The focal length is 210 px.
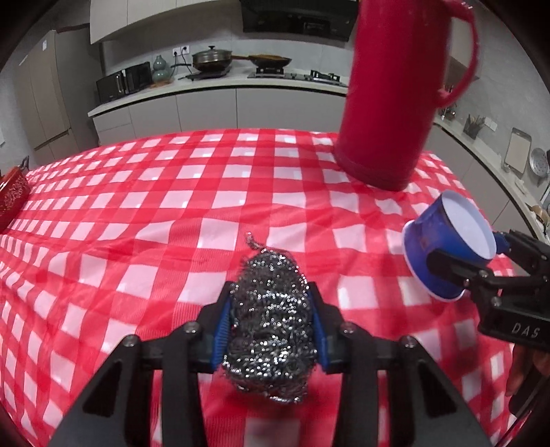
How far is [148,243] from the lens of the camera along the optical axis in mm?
176

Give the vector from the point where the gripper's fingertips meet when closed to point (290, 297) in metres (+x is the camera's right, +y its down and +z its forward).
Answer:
(0.010, -0.007, -0.042)

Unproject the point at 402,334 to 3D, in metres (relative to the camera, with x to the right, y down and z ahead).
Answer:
(0.108, 0.081, 0.130)

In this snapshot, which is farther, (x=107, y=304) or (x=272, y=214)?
(x=272, y=214)

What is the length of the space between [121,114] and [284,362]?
6.167ft

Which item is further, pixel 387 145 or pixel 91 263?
pixel 387 145

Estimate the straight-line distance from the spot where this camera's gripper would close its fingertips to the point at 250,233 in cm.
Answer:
6.8

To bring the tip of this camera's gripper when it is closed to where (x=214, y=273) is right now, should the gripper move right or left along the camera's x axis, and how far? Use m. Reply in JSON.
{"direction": "left", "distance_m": 0.043}

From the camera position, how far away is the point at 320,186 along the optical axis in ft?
0.800

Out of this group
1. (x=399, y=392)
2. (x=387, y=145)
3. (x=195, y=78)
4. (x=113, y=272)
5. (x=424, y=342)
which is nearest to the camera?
(x=399, y=392)

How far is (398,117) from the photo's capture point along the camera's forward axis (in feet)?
0.592

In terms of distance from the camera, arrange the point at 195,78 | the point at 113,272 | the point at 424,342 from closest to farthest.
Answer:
1. the point at 424,342
2. the point at 113,272
3. the point at 195,78

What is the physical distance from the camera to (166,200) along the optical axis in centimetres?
22.1

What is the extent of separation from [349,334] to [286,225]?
0.137 metres

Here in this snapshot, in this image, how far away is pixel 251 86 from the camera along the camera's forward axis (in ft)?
3.720

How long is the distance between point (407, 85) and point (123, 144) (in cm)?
50.6

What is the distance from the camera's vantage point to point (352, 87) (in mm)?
204

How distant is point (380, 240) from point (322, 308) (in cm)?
13.8

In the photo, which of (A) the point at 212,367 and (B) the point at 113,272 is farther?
(B) the point at 113,272

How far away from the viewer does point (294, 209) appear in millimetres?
212

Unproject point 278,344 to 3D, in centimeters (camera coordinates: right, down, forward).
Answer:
(0.4, 4.3, 7.4)

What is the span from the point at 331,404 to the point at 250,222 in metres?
0.169

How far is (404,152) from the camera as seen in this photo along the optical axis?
0.209 metres

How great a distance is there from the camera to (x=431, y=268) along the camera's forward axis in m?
0.112

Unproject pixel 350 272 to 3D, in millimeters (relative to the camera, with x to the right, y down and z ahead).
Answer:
(69, 33, 167)

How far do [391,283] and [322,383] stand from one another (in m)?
0.104

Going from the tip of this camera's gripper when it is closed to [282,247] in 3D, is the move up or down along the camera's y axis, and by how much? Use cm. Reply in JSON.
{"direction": "up", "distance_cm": 2.4}
